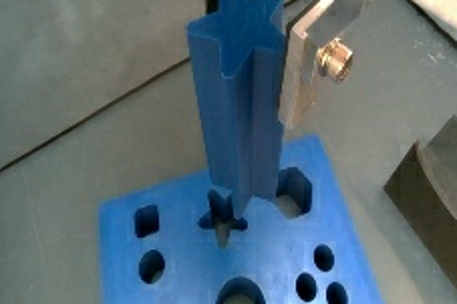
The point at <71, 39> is six centimetres above the tabletop.
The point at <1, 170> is zero centimetres above the tabletop.
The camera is thirty-three centimetres above the tabletop.
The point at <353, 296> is five centimetres above the tabletop.
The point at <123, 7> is six centimetres above the tabletop.
